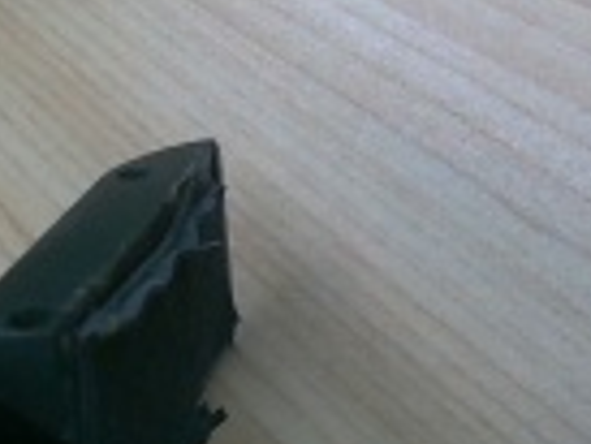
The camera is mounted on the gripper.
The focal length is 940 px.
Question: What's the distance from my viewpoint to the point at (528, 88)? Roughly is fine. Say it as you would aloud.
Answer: twelve centimetres

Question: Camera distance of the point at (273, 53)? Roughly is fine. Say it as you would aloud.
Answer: twelve centimetres

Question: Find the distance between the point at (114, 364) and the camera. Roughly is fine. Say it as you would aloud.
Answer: seven centimetres

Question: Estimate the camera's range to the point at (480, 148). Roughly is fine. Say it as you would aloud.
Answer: eleven centimetres

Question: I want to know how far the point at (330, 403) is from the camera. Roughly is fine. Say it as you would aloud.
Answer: ten centimetres

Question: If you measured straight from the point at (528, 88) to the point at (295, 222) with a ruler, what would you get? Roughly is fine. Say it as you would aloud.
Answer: three centimetres

